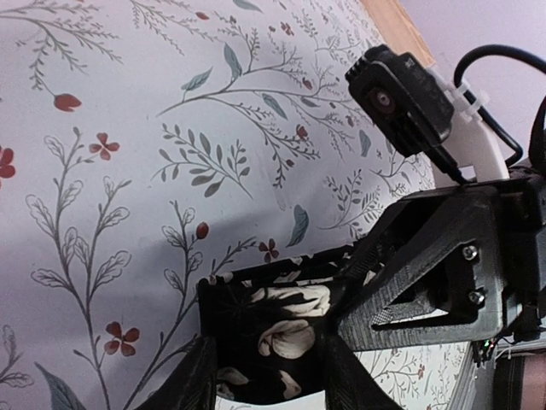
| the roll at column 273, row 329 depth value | 8.8 centimetres. |
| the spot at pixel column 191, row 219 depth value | 12.3 centimetres. |
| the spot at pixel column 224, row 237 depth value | 13.2 centimetres. |
